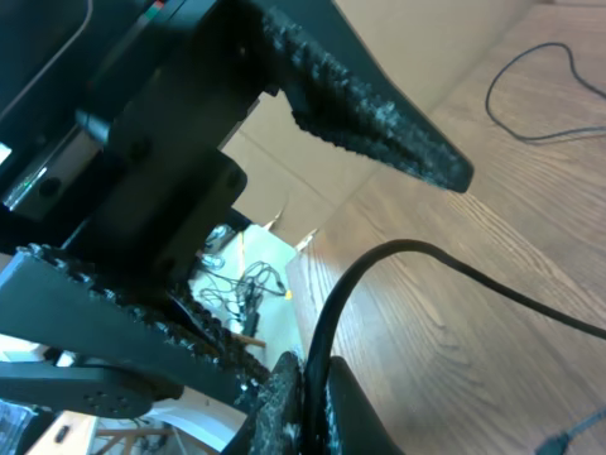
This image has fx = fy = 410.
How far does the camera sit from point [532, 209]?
It's roughly 0.563 m from the lens.

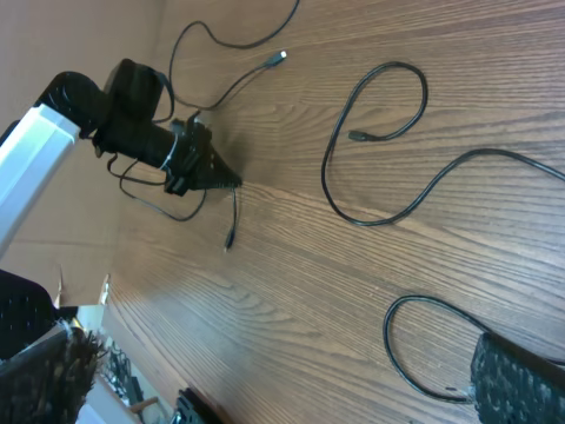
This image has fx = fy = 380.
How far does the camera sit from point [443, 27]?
It's roughly 0.405 m from the lens.

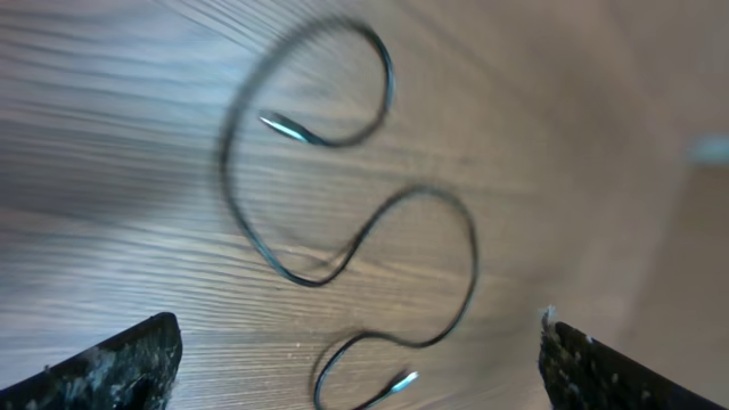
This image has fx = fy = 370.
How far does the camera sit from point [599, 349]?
It's roughly 0.075 m from the lens.

